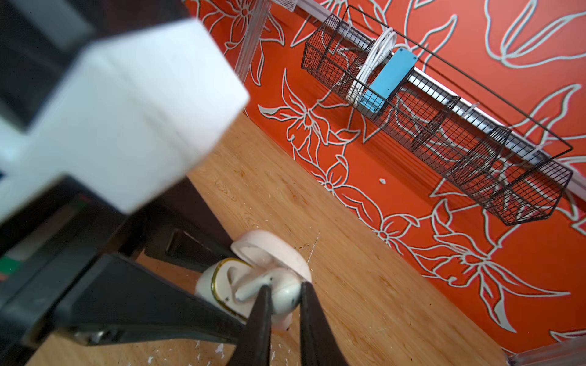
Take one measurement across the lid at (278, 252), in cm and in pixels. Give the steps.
True size ~ 4.1 cm
Edges: (236, 240), (305, 261)
Size in pixels = sqrt((305 - 236)**2 + (261 - 240)**2) = 72 px
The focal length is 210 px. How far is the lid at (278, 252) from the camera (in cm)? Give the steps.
Distance from the camera = focal length * true size / size in pixels = 210 * 4.1 / 72 = 12.0 cm
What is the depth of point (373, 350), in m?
0.389
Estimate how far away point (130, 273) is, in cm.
7.7
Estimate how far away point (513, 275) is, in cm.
56.1
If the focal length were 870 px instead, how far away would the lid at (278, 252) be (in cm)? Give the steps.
Distance from the camera = focal length * true size / size in pixels = 870 * 4.1 / 72 = 49.5 cm
